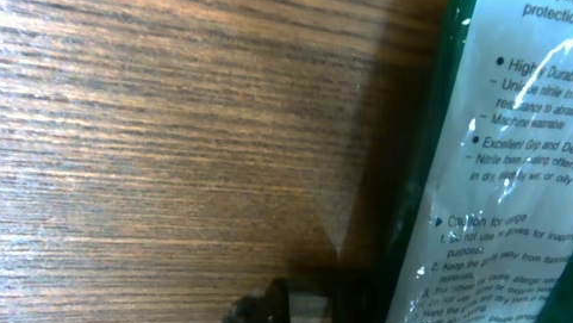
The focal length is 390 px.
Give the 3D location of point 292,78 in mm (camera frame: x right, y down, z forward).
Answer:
(1, -16, 76)

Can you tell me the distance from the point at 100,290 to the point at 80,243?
0.041ft

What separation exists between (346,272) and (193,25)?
0.221ft

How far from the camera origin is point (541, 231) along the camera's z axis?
8.5cm

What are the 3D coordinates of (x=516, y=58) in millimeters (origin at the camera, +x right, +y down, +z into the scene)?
(43, -19, 69)

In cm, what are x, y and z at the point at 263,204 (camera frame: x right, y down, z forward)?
(-0.5, 0.9, 8.6)

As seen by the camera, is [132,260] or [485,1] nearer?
[485,1]

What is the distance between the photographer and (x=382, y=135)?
0.08 metres

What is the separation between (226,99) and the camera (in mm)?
76

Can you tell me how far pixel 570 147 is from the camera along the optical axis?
0.08 m

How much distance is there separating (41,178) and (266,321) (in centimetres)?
5.0

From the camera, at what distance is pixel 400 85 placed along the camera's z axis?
0.08 m

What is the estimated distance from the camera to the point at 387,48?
0.08 metres

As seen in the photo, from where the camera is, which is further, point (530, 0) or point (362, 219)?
point (362, 219)

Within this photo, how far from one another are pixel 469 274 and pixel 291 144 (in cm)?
5.0

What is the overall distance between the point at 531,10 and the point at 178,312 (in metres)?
0.10

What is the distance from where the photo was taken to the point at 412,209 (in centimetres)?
7.9

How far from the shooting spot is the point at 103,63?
70 mm

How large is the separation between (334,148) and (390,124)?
0.044ft

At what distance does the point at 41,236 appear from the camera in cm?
8.0
